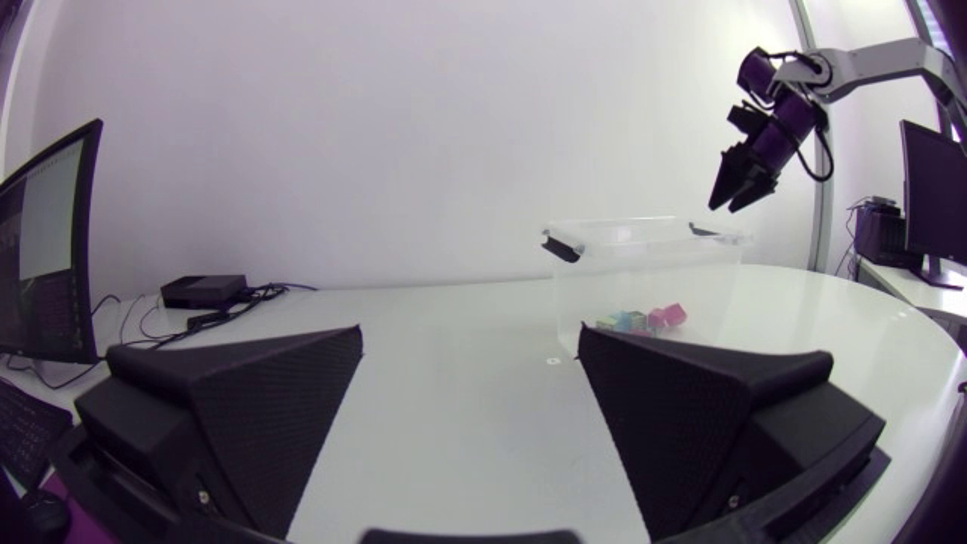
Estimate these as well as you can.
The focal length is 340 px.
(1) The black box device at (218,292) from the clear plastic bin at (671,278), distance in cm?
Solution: 85.7 centimeters.
